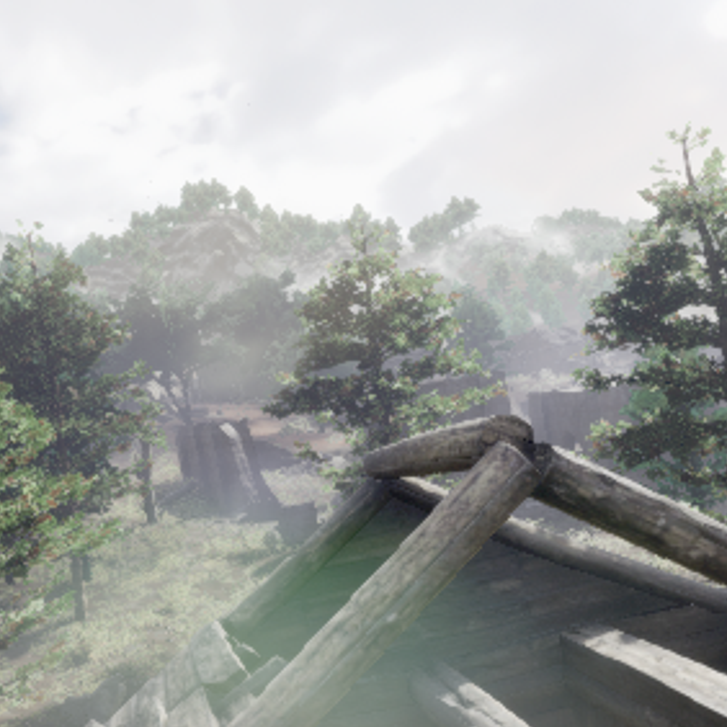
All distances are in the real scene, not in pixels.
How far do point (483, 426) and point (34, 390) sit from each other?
1980 centimetres

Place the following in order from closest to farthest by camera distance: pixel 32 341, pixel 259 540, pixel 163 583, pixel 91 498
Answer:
pixel 32 341, pixel 91 498, pixel 163 583, pixel 259 540

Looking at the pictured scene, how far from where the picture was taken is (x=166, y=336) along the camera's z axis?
232 ft

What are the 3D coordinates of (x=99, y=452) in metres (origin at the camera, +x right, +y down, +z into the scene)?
(-8.70, 2.97, 25.73)

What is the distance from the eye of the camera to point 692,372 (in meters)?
19.2

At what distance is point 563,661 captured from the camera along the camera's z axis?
1118 cm

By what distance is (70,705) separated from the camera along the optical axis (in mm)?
17830

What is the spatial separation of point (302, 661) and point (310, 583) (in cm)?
484

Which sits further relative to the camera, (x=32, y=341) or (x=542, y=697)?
(x=32, y=341)

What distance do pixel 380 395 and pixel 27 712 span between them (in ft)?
41.6

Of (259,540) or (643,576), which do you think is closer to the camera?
(643,576)

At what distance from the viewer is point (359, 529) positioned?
10.9 m

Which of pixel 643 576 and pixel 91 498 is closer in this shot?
pixel 643 576

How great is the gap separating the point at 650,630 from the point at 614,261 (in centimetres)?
996

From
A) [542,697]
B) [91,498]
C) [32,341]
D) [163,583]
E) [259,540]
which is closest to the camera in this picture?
[542,697]

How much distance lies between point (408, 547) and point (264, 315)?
71.7 metres

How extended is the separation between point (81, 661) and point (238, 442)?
19417 mm

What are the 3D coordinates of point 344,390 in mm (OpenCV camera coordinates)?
(-768, 942, 25328)

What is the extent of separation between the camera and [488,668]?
1089 centimetres

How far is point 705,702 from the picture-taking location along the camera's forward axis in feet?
27.8

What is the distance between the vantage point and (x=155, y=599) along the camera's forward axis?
2633 cm

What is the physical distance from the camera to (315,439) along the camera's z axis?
58.8 m

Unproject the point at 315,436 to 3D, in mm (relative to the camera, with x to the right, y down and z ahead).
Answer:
(-3848, 5594, 59783)
